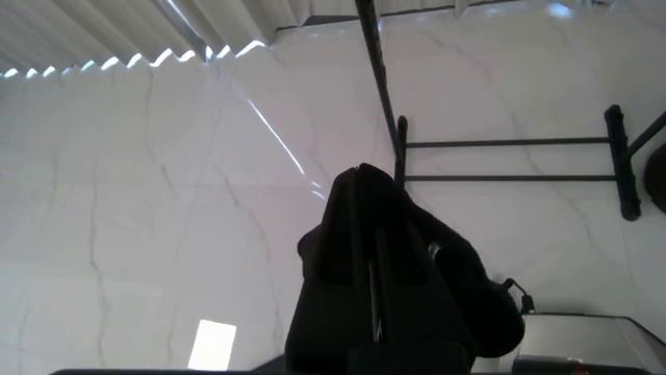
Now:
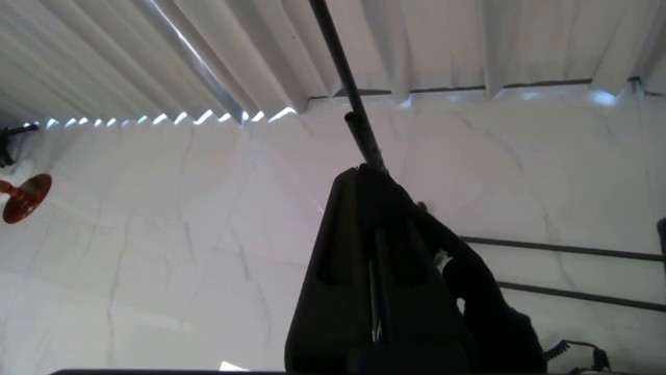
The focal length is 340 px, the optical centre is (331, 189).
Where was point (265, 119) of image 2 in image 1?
[232, 54]
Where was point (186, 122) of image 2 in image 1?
[142, 64]
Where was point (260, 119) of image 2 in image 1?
[226, 54]
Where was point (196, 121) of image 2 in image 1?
[152, 63]
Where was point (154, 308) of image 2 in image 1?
[142, 250]
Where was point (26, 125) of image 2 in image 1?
out of view
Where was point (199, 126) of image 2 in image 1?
[157, 68]
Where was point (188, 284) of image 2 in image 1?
[176, 222]
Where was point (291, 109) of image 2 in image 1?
[259, 42]
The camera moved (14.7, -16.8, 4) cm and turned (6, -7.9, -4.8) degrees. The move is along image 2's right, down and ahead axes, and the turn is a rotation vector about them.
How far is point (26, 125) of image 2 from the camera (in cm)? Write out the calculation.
In image 1: out of view, so can't triangulate
Depth ≈ 290.1 cm
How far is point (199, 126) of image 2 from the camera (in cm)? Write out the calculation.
In image 1: (157, 68)
Lens distortion: small
Without the rotation = (157, 68) rotated by (-6, 7.9, 4.8) degrees = (225, 101)
Parallax in x = 225 - 199 = 26 px
Pixels from centre = 225 - 331 = -106 px
Depth = (focal length * move right - pixels from centre * move ahead) / parallax = (340 * 14.7 - (-106) * 4) / 26 = (4998 - (-424)) / 26 = 5422 / 26 = 208.5 cm
